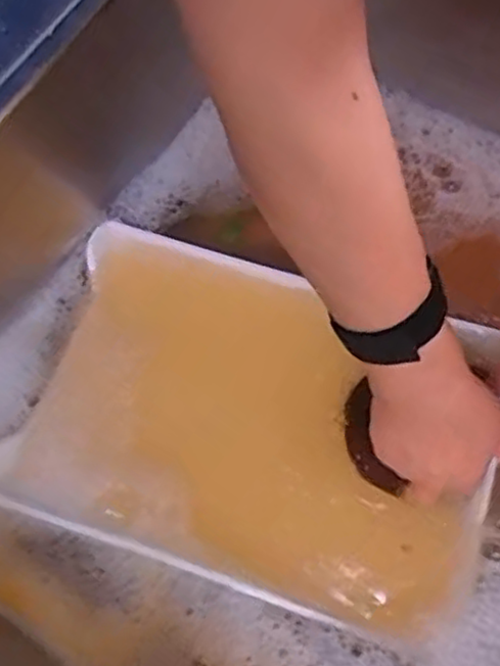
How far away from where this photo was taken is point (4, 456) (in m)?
0.534

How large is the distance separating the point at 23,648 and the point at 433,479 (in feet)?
0.938

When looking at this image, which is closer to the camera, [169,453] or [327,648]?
[327,648]

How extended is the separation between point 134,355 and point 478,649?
1.021 ft

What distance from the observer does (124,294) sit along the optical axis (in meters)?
0.586

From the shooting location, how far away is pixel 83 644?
18.98 inches

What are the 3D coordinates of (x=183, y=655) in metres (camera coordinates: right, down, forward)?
(-0.042, 0.207, 0.476)

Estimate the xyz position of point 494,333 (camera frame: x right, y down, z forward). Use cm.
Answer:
(18.2, 0.0, 53.2)

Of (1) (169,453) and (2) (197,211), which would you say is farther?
(2) (197,211)

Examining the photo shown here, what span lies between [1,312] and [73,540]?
0.585ft

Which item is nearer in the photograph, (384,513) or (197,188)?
(384,513)

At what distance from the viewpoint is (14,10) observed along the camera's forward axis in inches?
18.43

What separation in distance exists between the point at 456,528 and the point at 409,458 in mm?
68

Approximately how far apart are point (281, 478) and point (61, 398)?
0.177m

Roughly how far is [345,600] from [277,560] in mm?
51

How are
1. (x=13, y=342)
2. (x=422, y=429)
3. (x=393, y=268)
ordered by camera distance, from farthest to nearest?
1. (x=13, y=342)
2. (x=422, y=429)
3. (x=393, y=268)

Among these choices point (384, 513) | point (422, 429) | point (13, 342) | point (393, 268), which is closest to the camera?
point (393, 268)

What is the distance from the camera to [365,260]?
36.7 cm

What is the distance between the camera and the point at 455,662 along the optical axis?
17.84 inches

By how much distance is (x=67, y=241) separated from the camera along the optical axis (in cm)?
58.6

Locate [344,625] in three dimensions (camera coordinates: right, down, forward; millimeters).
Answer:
(61, 189, 474)

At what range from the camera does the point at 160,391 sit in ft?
1.784

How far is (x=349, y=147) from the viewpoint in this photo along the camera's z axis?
0.332 meters
